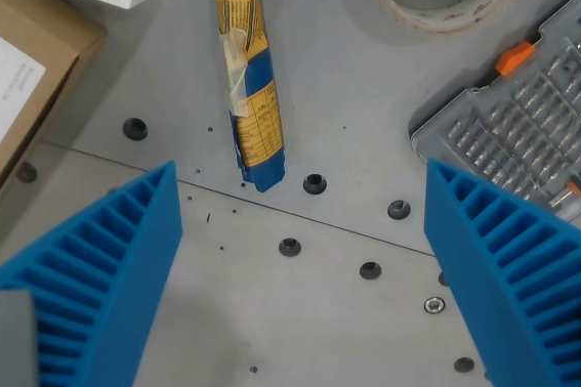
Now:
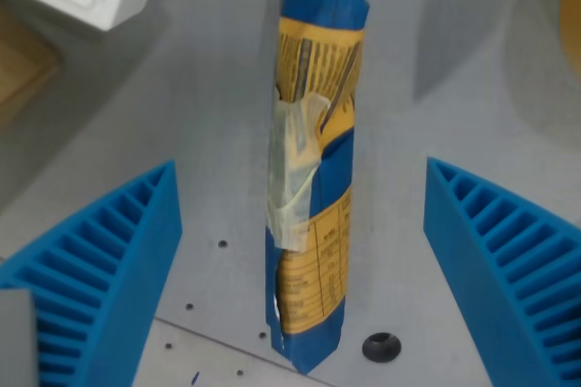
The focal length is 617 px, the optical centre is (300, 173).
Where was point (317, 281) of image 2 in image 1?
[259, 134]
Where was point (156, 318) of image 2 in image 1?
[179, 181]
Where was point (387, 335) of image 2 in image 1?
[318, 177]
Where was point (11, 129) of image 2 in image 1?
[86, 75]
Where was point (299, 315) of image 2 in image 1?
[252, 155]
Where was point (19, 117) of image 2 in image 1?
[89, 68]
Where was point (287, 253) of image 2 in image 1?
[238, 118]
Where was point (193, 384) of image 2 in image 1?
[208, 221]
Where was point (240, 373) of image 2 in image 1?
[234, 211]
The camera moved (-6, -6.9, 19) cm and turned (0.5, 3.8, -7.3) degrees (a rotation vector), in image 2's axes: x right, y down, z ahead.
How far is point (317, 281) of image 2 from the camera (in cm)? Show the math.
Match in image 1: (259, 134)
Lens distortion: small
Corrected for the turn = (259, 134) rotated by (-0.5, -3.8, 7.3) degrees = (223, 132)
Disparity in y = 132 − 281 = -149 px
Pixels from centre = 132 − 173 = -41 px
Depth = (focal length × move down − pixels from centre × move ahead) ÷ disparity = (617 × (-6.9) − (-41) × 19) ÷ (-149) = (-4257.3 − (-779)) ÷ (-149) = -3478.3 ÷ (-149) = 23.3 cm
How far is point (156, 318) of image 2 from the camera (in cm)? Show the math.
Match in image 1: (179, 181)
Lens distortion: small
Corrected for the turn = (179, 181) rotated by (-0.5, -3.8, 7.3) degrees = (136, 168)
Disparity in y = 168 − 318 = -150 px
Pixels from centre = 168 − 173 = -5 px
Depth = (focal length × move down − pixels from centre × move ahead) ÷ disparity = (617 × (-6.9) − (-5) × 19) ÷ (-150) = (-4257.3 − (-95)) ÷ (-150) = -4162.3 ÷ (-150) = 27.7 cm
